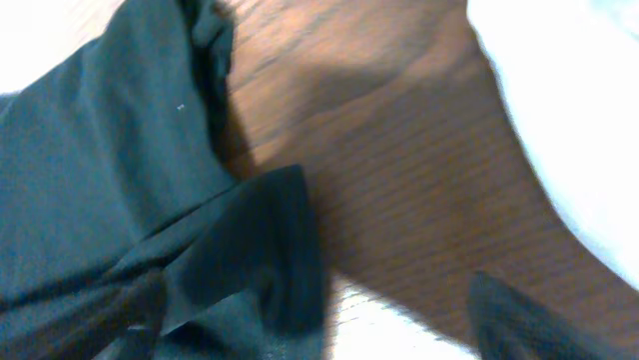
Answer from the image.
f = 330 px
1. How far should the end effector advance along its axis to be level with the white garment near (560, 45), in inches? Roughly is fine.
1 inch
2. What left/right and up/down correction puts the white garment dead ahead of the jaws, in inches? Roughly is fine.
3 inches right and 3 inches up
3. How far is the black cloth near (125, 204) in front of your fingers, counting only the gripper's forward direction, in inches? Roughly is fine.
2 inches
4. left/right distance from the fingertips to the black cloth near (125, 204)
Measure in inches. Roughly is fine.
4 inches left
